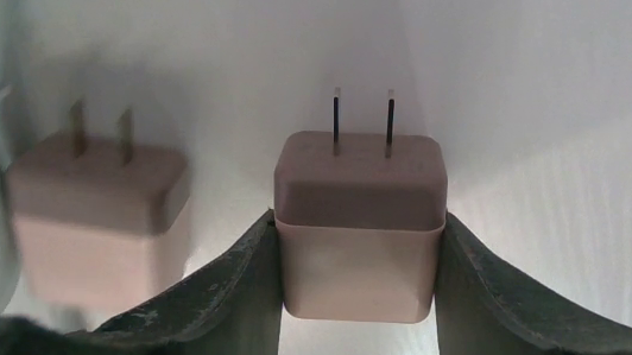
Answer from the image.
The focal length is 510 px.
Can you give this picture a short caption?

Gripper holding a two-pronged plug adapter

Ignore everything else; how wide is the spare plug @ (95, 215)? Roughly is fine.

0.05 m

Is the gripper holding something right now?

Yes, it has a plug adapter between its fingers.

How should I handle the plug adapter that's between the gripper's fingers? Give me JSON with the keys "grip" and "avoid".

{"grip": "hold it by the sides of the plastic body", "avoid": "pressing on or bending the metal prongs"}

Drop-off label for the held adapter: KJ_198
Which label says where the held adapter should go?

KJ_198

